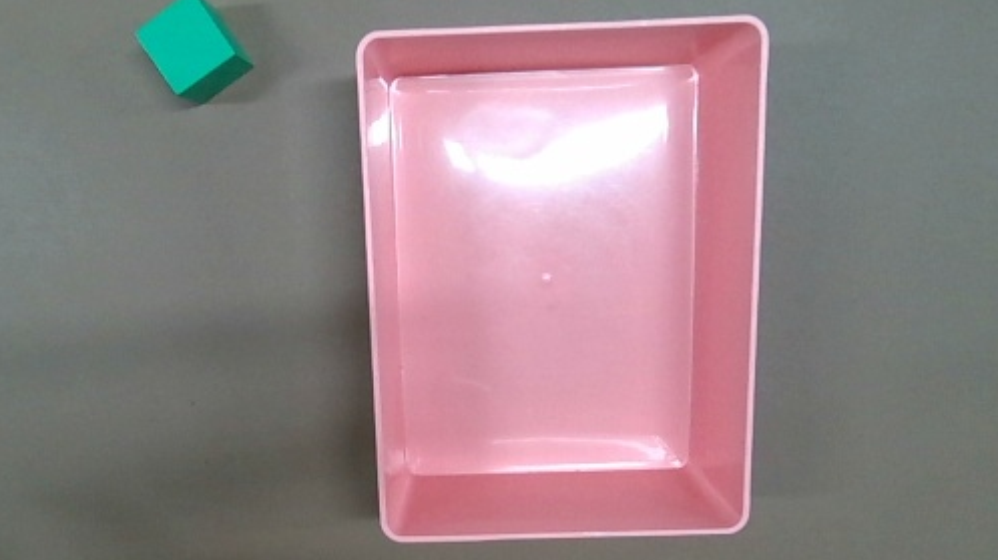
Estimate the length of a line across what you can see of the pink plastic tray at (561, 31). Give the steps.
Physical size ~ 32.3 cm
Edge pixels: (561, 25), (575, 537)
Size in pixels = sqrt((575 - 561)**2 + (537 - 25)**2) = 512 px
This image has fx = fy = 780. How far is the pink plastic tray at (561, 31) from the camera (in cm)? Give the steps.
Distance = focal length * physical size / size in pixels = 780 * 32.3 / 512 = 49.2 cm
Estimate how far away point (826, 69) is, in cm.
53.9
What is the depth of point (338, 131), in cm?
55.9
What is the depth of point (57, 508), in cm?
62.5
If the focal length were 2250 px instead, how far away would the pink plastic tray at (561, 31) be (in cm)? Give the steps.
Distance = focal length * physical size / size in pixels = 2250 * 32.3 / 512 = 141.9 cm
